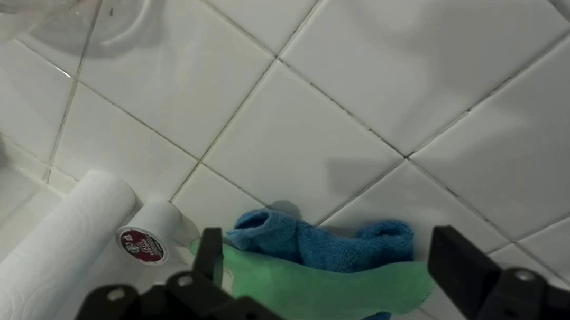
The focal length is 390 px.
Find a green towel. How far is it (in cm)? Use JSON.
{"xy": [306, 293], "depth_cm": 29.8}
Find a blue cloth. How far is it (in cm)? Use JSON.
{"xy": [280, 236], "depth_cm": 31.7}
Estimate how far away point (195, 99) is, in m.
0.279
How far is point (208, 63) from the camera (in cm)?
25.8
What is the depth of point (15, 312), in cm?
25.6
